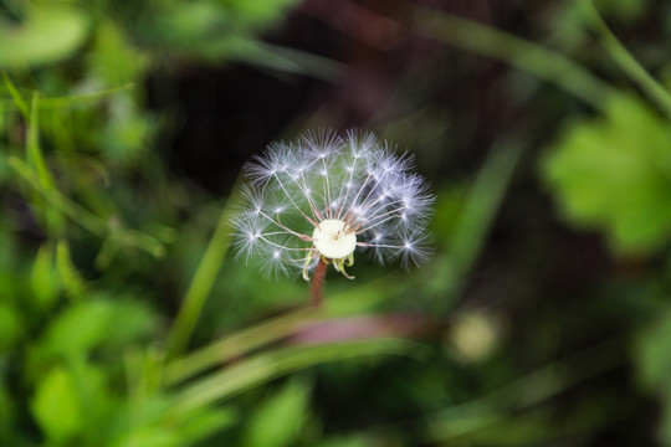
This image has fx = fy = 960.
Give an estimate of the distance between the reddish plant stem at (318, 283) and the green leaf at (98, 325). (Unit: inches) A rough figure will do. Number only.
2

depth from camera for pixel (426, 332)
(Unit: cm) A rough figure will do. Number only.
28

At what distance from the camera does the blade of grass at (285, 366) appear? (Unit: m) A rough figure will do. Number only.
0.23

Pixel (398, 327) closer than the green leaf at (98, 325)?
No.

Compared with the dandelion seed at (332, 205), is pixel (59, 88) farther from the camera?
Yes.

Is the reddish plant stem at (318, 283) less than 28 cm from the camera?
Yes.

